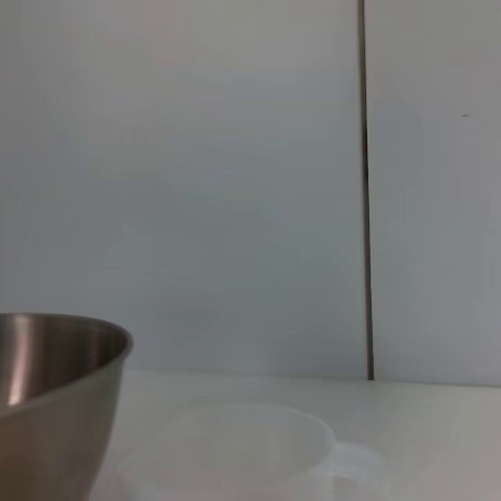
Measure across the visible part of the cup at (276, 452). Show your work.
Actual size ≈ 15.2 cm
Edge pixels: (134, 452), (373, 452)
Size in the image = 373 - 134 = 239 px
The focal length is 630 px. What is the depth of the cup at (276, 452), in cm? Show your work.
Distance = focal length * actual size / size in the image = 630 * 15.2 / 239 = 40.1 cm
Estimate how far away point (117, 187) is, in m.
0.563
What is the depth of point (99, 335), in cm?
34.2
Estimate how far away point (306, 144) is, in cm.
51.1
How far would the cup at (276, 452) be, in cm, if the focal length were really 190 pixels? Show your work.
Distance = focal length * actual size / size in the image = 190 * 15.2 / 239 = 12.1 cm
